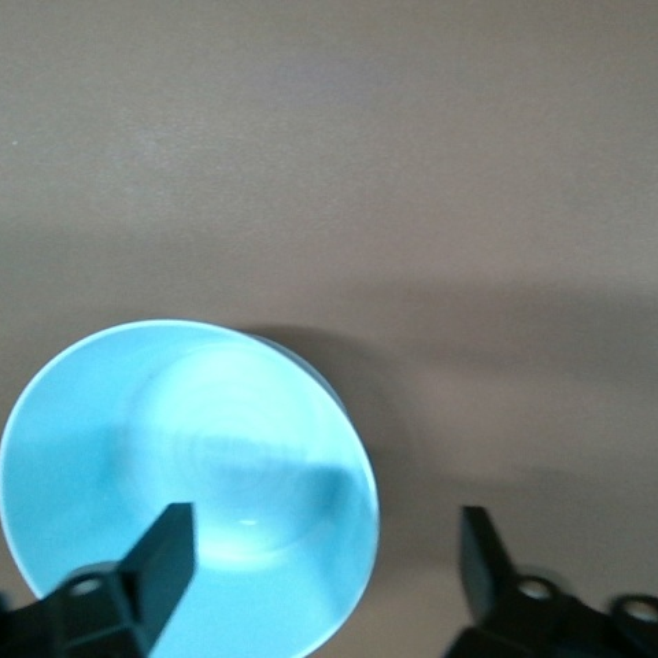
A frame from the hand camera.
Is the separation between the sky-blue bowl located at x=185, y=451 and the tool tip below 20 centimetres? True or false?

True

